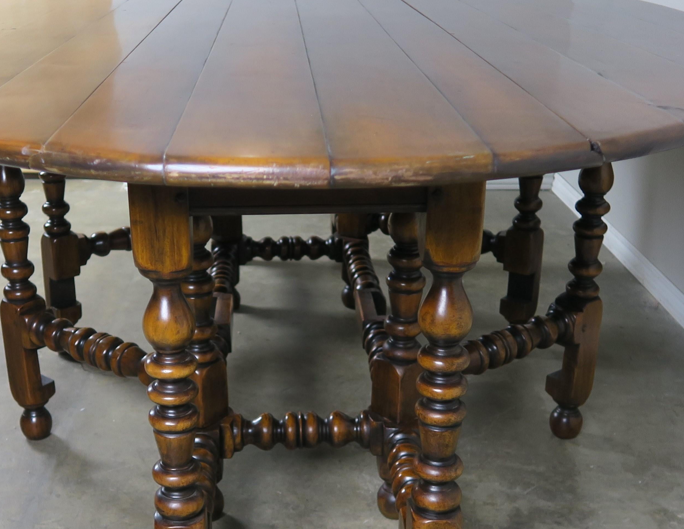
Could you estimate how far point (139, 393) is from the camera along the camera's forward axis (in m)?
1.87

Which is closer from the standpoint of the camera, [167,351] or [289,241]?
[167,351]

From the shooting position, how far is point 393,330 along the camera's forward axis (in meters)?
1.43

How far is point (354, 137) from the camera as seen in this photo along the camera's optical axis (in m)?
0.80

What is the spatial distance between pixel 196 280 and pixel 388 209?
454 mm

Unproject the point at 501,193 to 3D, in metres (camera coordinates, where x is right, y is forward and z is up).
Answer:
(0.61, 3.33, 0.27)

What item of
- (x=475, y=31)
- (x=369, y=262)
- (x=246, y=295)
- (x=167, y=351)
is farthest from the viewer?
(x=246, y=295)

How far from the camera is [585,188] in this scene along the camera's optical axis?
1575 millimetres

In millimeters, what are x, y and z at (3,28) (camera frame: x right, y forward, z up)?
(-556, 1432, 387)

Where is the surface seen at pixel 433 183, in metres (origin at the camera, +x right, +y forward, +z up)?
(0.08, 0.77, 0.07)

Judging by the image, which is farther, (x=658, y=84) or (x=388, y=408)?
(x=388, y=408)

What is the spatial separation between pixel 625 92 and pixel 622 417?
97cm

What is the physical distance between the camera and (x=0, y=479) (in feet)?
5.08

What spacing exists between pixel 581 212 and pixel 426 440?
2.33 feet

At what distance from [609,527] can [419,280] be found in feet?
1.70

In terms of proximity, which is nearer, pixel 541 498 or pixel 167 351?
pixel 167 351

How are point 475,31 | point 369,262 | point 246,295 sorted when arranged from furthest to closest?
point 246,295, point 369,262, point 475,31

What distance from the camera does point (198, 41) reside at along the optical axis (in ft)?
4.18

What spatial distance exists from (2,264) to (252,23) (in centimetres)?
146

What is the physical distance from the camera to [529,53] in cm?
121

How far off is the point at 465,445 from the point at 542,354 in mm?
482

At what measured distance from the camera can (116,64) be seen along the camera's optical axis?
1.10 metres

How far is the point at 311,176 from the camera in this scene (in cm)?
74
